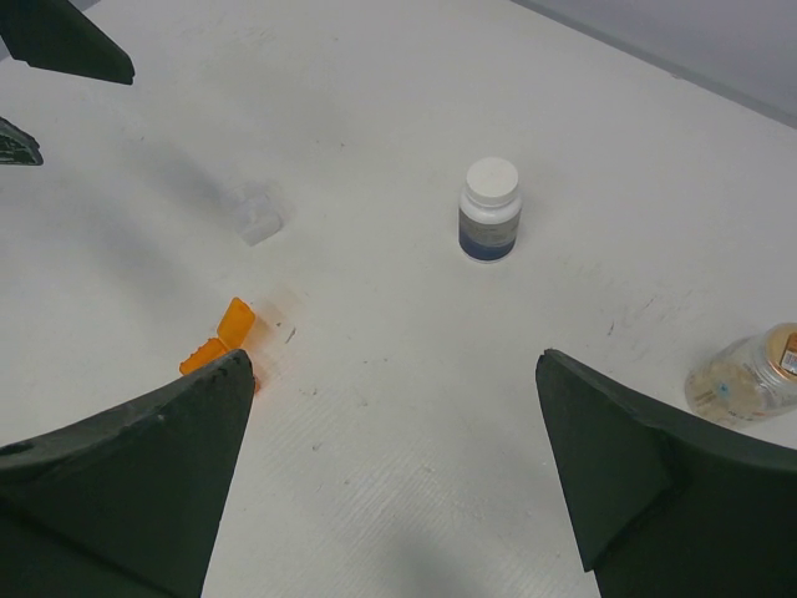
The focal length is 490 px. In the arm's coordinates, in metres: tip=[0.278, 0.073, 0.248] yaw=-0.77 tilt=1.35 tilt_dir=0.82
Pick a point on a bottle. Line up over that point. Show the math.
Bottle: at (745, 386)
Going straight down, the gripper lands at: (431, 469)
Error right in the picture ≈ 0.196 m
Error up in the picture ≈ 0.036 m
Picture right, in the arm's axes = (cos(yaw), sin(yaw)) = (cos(-0.77), sin(-0.77)) = (0.718, -0.696)
Picture up, in the arm's axes = (-sin(yaw), cos(yaw)) = (0.696, 0.718)
Move = error right × picture right + error up × picture up = 0.196 × (0.718, -0.696) + 0.036 × (0.696, 0.718) = (0.166, -0.111) m
Target = tip + move = (0.278, 0.073) + (0.166, -0.111) = (0.444, -0.038) m
Distance to move = √(0.166² + (-0.111)²) = 0.200 m
Lined up to begin with (within 0.02 m)? 0.200 ≥ 0.02, so no
